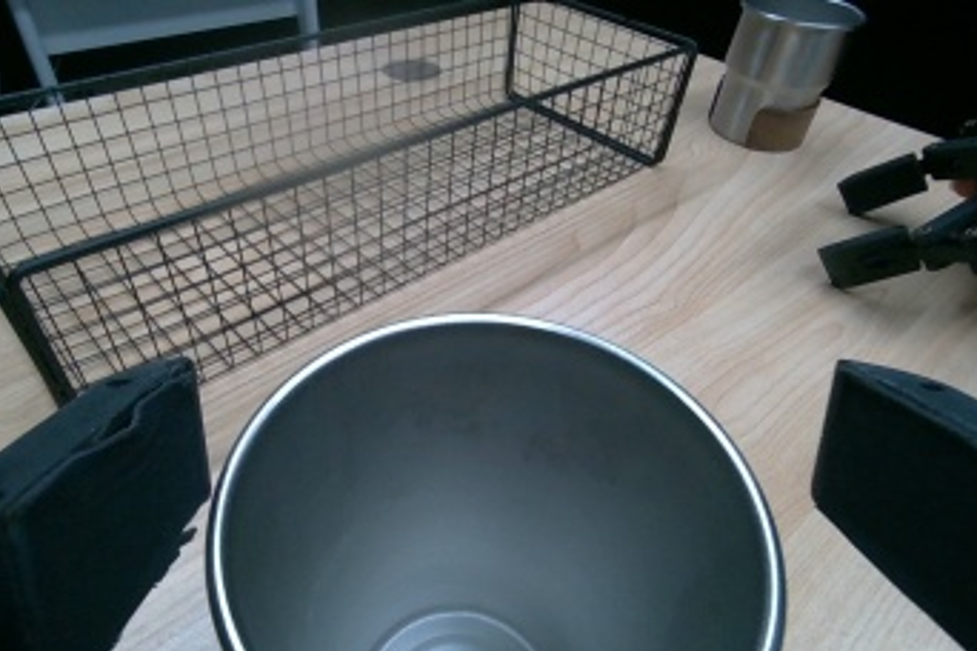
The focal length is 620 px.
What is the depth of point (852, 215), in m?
0.38
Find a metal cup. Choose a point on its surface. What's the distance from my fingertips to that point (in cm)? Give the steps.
Where the fingertips would meet: pixel (498, 384), depth ≈ 11.4 cm
Metal cup: pixel (792, 32), depth ≈ 38.4 cm
Forward = object depth - fingertip depth = 38.4 - 11.4 = 27.0 cm
Right of the fingertips ≈ 20.7 cm
Down from the fingertips ≈ -20.2 cm
Total distance = √(forward² + right² + down²) = √(27.0² + 20.7² + (-20.2)²) = 39.6 cm
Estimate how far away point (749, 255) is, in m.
0.34
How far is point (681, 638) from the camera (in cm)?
11.9
